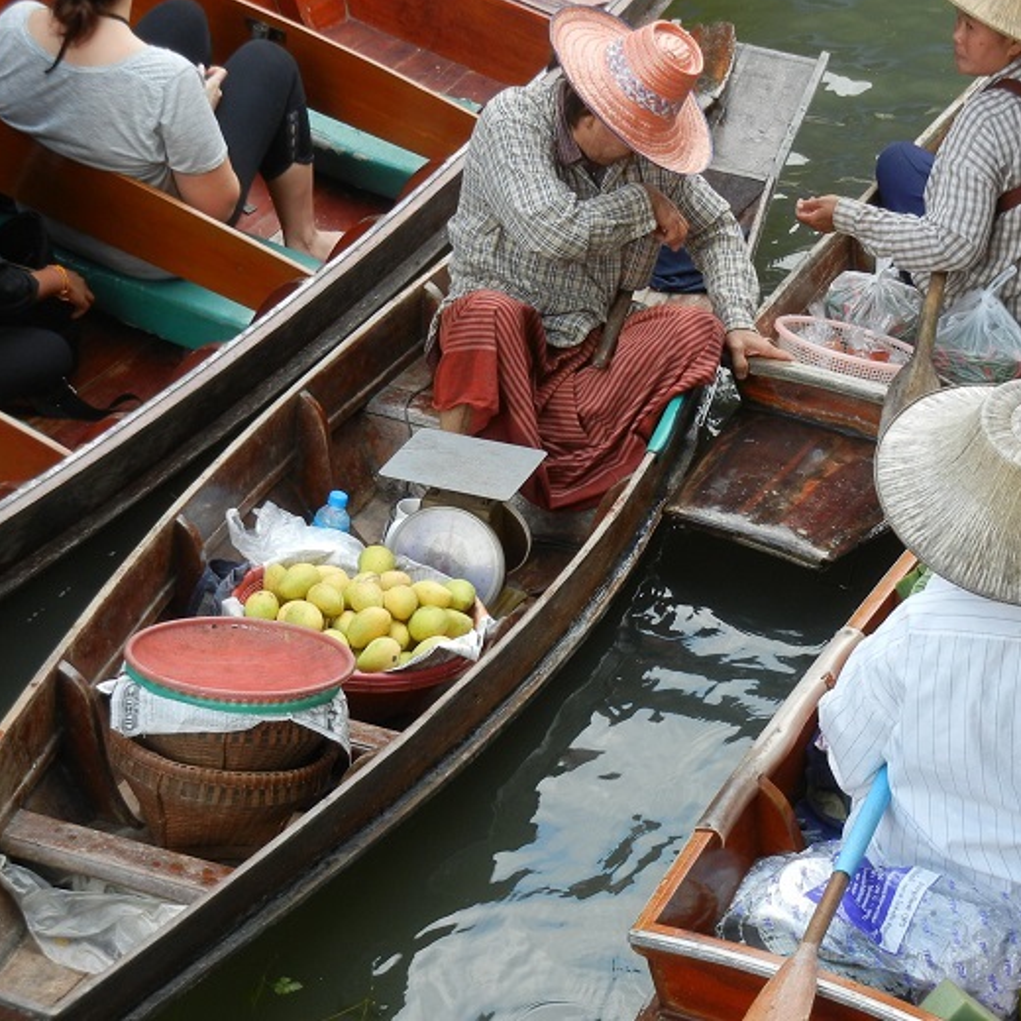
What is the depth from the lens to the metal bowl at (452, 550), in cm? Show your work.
Edge pixels: (397, 524), (503, 584)
True span parallel to the image plane ~ 30.9 cm
Span in pixels = sqrt((503 - 397)**2 + (584 - 524)**2) = 122 px
Focal length ~ 1800 px
Distance from the camera = focal length * true span / span in pixels = 1800 * 30.9 / 122 = 455.9 cm
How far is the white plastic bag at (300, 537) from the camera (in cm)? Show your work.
Edge pixels: (229, 536), (364, 545)
True span parallel to the image plane ~ 33.9 cm
Span in pixels = sqrt((364 - 229)**2 + (545 - 536)**2) = 135 px
Distance from the camera = focal length * true span / span in pixels = 1800 * 33.9 / 135 = 452.0 cm
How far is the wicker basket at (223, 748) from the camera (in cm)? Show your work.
Edge pixels: (158, 754), (335, 742)
True span parallel to the image plane ~ 37.1 cm
Span in pixels = sqrt((335 - 158)**2 + (754 - 742)**2) = 177 px
Distance from the camera = focal length * true span / span in pixels = 1800 * 37.1 / 177 = 377.3 cm
